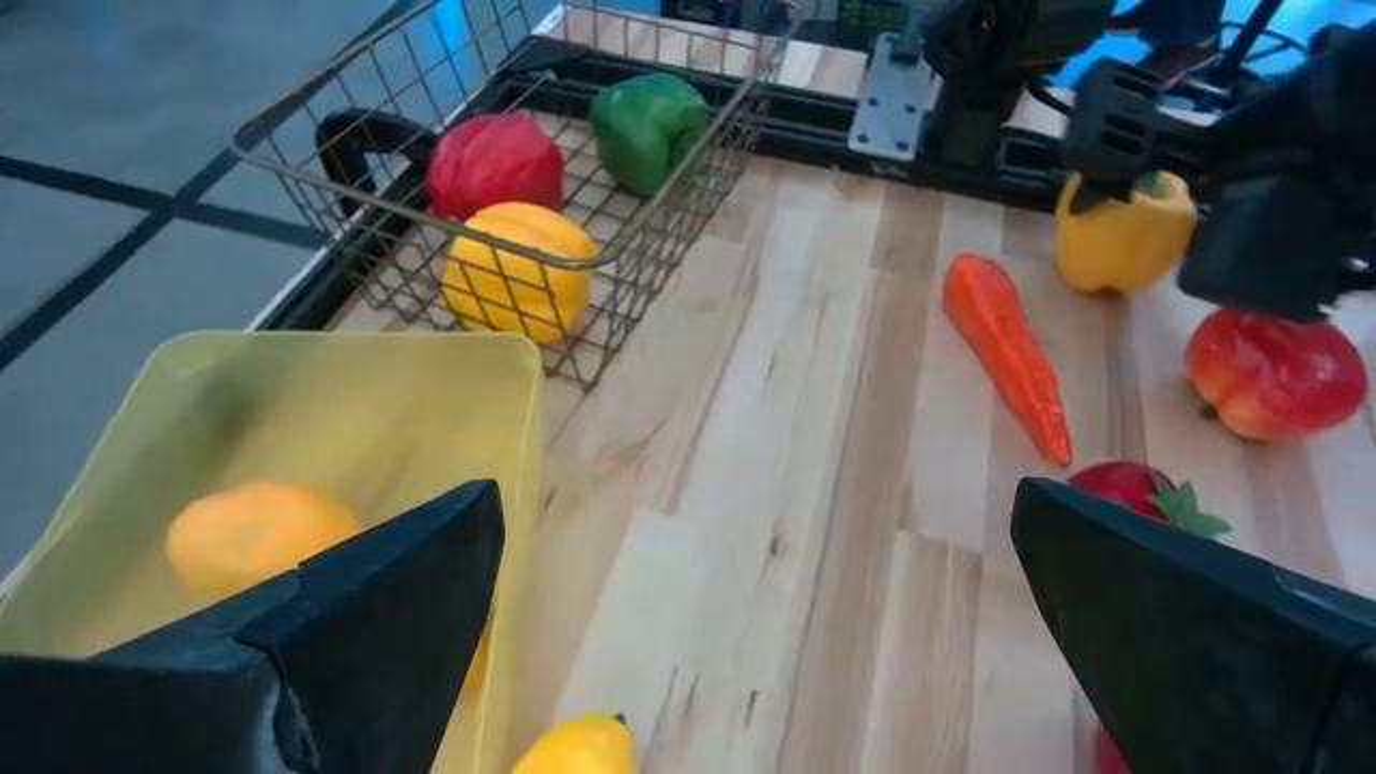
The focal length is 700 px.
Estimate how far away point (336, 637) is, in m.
0.066
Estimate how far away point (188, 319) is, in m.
1.557
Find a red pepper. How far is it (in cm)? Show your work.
Position in the image: (495, 162)
Edges: (429, 171), (562, 158)
Size in the image = √((562 − 429)² + (171 − 158)²) = 134 px
True size ≈ 8.3 cm
Depth = focal length × true size / size in the image = 700 × 8.3 / 134 = 43.4 cm
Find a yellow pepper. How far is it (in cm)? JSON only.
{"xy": [508, 291], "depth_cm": 34.9}
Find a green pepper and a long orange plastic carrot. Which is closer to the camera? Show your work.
Green pepper: pixel (648, 117), depth ≈ 46.5 cm
Long orange plastic carrot: pixel (981, 302), depth ≈ 41.9 cm
Depths: 41.9 < 46.5
Closer to the camera: long orange plastic carrot
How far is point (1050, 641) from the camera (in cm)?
32.6
